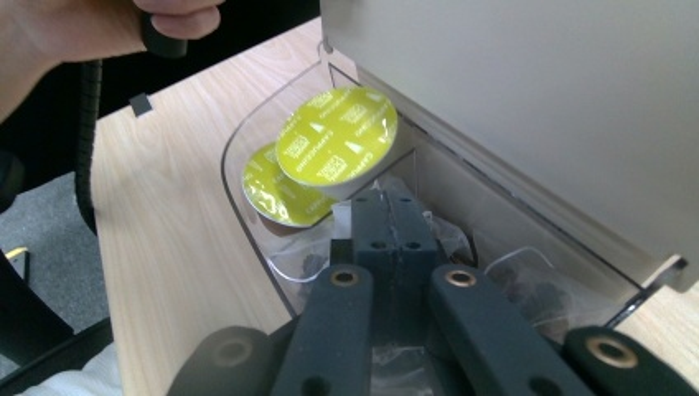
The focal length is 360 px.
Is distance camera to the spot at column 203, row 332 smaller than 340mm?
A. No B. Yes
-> B
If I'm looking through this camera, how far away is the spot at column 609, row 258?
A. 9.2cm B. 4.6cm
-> A
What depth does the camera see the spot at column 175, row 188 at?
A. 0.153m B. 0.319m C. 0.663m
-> B
